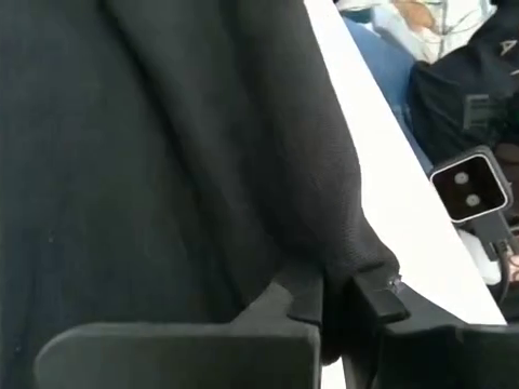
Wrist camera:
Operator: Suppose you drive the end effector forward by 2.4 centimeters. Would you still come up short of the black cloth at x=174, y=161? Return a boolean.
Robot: true
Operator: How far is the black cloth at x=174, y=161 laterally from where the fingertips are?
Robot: 6.0 centimeters left, roughly.
